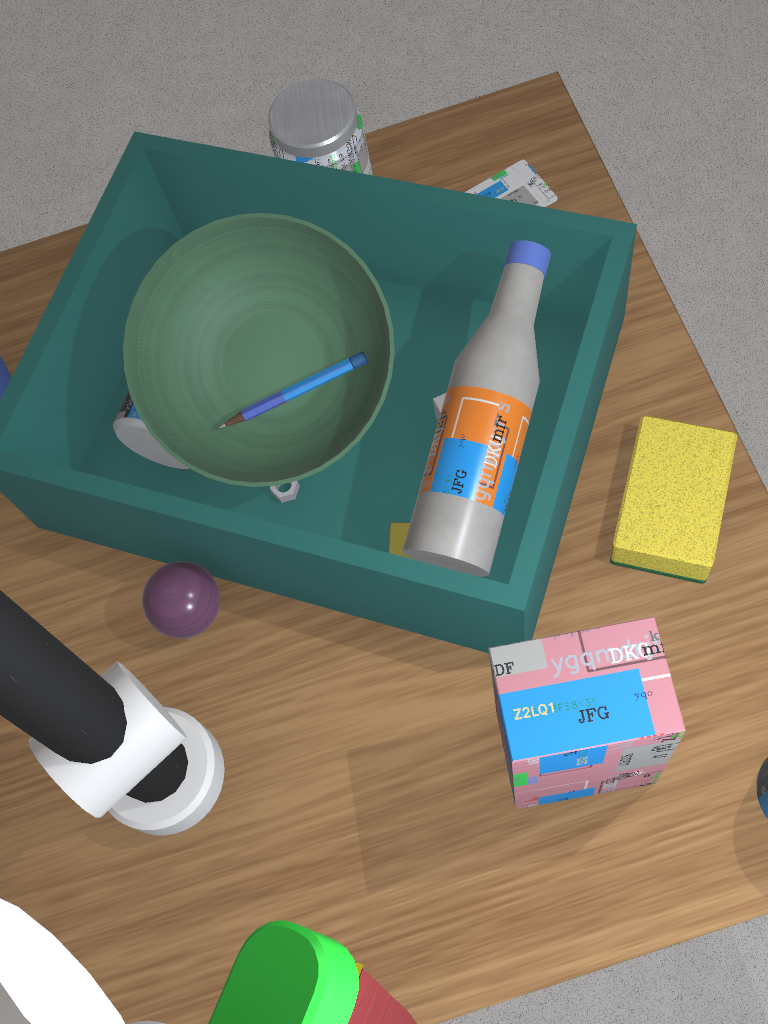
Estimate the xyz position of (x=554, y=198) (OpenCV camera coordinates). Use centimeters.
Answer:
(14.6, -26.8, 96.6)

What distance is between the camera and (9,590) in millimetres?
882

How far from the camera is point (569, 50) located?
2258 mm

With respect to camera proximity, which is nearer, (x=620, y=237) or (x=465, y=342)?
(x=620, y=237)

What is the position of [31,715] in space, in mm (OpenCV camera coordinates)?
(-187, 108, 601)

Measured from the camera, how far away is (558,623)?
819mm

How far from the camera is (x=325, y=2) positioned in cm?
238.9

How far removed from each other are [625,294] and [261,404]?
0.952 feet

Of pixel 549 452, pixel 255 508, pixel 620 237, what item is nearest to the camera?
pixel 549 452

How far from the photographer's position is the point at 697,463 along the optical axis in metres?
0.814

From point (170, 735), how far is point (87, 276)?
0.370 m

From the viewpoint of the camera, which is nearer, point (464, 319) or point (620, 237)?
point (620, 237)

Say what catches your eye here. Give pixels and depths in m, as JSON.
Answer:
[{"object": "box", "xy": [585, 711], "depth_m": 0.626}, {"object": "pencil", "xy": [298, 389], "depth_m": 0.827}]

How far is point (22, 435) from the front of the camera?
82.3 centimetres

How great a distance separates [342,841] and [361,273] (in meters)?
0.397

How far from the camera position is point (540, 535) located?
28.32 inches

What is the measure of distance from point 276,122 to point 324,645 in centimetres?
41.5

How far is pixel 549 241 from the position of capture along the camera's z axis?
831 millimetres
